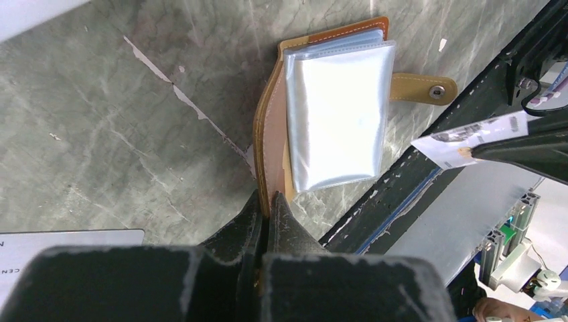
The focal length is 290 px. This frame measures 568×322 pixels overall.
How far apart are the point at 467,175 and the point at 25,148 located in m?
0.45

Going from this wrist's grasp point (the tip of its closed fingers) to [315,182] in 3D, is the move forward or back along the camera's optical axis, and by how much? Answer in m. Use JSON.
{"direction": "forward", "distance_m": 0.049}

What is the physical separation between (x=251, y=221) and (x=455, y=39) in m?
0.24

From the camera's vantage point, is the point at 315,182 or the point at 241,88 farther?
the point at 315,182

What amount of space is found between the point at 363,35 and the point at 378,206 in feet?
0.60

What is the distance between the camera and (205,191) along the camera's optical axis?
172 millimetres

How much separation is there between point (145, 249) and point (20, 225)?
5.42 inches

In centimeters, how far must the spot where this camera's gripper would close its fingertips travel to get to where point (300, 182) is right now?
5.0

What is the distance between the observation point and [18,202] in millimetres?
122

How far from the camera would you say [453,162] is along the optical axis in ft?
0.65

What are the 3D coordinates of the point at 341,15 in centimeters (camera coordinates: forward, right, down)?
(16.4, 3.3, -8.4)

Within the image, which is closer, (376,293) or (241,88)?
(376,293)

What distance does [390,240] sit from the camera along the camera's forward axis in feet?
1.13

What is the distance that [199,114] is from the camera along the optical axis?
0.483ft

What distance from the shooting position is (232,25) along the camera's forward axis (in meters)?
0.14

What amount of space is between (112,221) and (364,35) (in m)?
0.17

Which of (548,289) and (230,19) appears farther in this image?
(548,289)

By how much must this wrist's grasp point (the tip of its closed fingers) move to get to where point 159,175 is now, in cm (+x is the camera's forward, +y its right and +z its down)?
(0.2, -5.9, -1.1)

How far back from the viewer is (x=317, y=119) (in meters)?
0.17

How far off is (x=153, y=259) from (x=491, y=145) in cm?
19.8

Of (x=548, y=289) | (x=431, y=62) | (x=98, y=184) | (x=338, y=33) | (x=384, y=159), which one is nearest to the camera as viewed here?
(x=98, y=184)

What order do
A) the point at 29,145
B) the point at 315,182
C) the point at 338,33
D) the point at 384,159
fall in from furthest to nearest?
the point at 384,159 → the point at 315,182 → the point at 338,33 → the point at 29,145

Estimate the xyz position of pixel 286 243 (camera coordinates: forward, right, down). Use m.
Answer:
(0.081, 0.001, 0.023)

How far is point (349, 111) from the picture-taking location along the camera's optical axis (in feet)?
0.58

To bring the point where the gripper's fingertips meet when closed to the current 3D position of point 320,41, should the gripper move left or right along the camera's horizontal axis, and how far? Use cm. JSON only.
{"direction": "right", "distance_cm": 2.6}

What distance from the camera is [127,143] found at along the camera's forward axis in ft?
0.44

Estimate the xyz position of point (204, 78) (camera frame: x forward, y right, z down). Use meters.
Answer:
(0.140, -0.038, -0.041)
